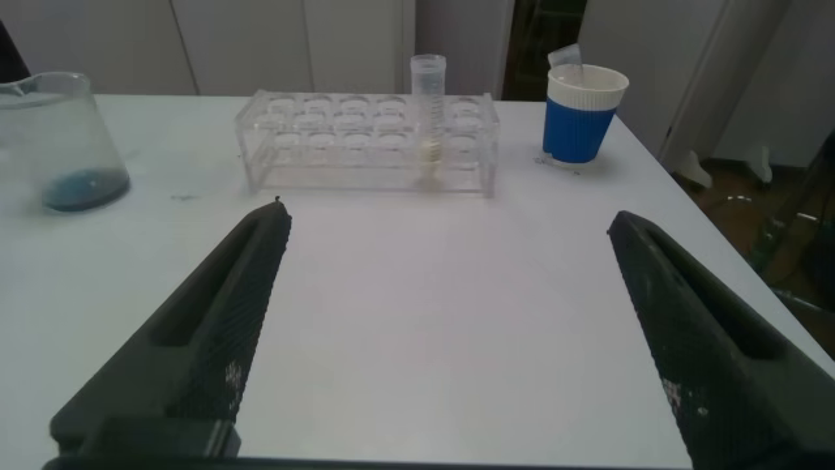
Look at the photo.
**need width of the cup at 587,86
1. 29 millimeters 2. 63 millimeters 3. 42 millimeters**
2

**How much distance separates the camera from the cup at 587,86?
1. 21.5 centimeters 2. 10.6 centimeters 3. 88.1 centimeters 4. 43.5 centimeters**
4

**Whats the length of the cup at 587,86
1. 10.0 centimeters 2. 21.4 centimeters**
1

